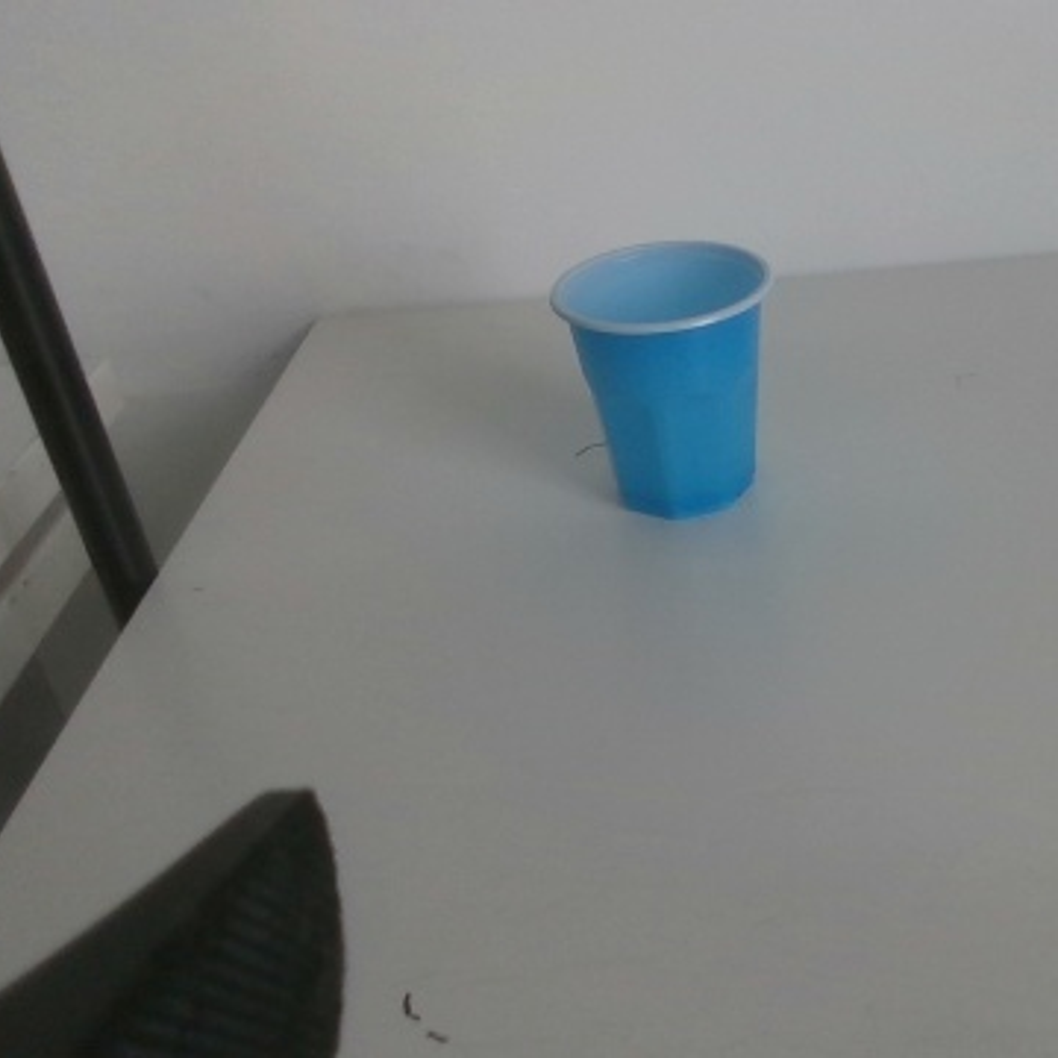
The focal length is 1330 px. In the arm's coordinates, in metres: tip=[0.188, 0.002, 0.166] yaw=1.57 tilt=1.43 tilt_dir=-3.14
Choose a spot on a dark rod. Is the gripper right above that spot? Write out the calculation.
Dark rod: pixel (24, 295)
Where the gripper would land: below the picture
Gap right in the picture ≈ -0.223 m
Gap up in the picture ≈ 0.321 m
Picture right, in the arm's axes = (cos(yaw), sin(yaw)) = (cos(1.57), sin(1.57)) = (0.001, 1.000)
Picture up, in the arm's axes = (-sin(yaw), cos(yaw)) = (-1.000, 0.001)
Move = gap right × picture right + gap up × picture up = -0.223 × (0.001, 1.000) + 0.321 × (-1.000, 0.001) = (-0.321, -0.223) m
Goal = tip + move = (0.188, 0.002) + (-0.321, -0.223) = (-0.133, -0.221) m
Length of the move = √((-0.321)² + (-0.223)²) = 0.391 m
Lined up (within 0.02 m)? 0.391 ≥ 0.02, so no
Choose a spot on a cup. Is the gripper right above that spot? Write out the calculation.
Cup: pixel (665, 374)
Where the gripper would land: below the picture
Gap right in the picture ≈ -0.022 m
Gap up in the picture ≈ 0.296 m
Picture right, in the arm's axes = (cos(yaw), sin(yaw)) = (cos(1.57), sin(1.57)) = (0.001, 1.000)
Picture up, in the arm's axes = (-sin(yaw), cos(yaw)) = (-1.000, 0.001)
Move = gap right × picture right + gap up × picture up = -0.022 × (0.001, 1.000) + 0.296 × (-1.000, 0.001) = (-0.296, -0.022) m
Goal = tip + move = (0.188, 0.002) + (-0.296, -0.022) = (-0.108, -0.020) m
Length of the move = √((-0.296)² + (-0.022)²) = 0.297 m
Lined up (within 0.02 m)? 0.297 ≥ 0.02, so no
